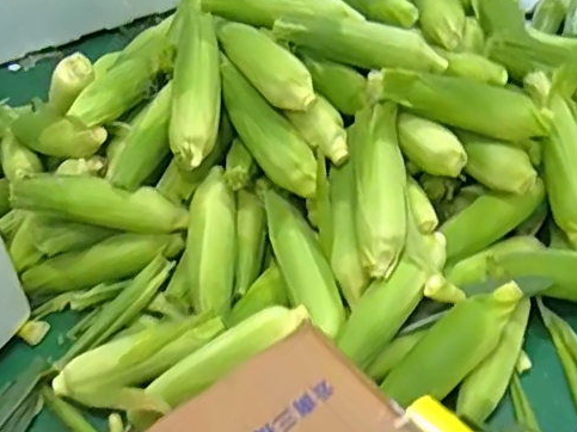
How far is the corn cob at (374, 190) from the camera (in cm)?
78.9
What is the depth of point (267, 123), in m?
0.818
